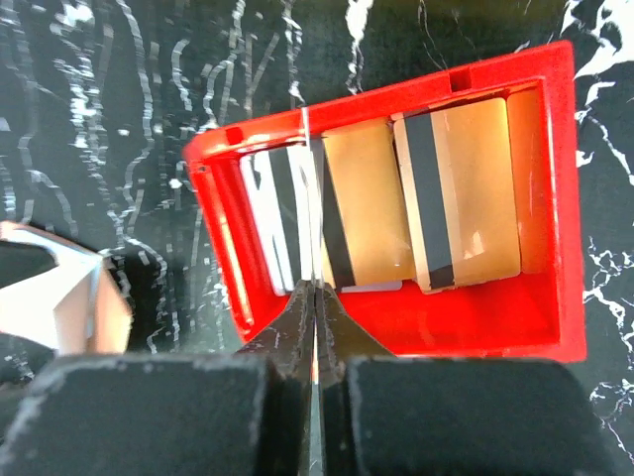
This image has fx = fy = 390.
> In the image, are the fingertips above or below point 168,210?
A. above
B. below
B
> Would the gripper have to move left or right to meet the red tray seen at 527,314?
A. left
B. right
B
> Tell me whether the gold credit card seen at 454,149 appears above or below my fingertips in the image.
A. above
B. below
A
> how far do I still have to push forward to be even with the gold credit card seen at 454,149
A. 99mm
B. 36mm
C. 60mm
C
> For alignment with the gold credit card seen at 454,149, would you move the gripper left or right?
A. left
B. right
B
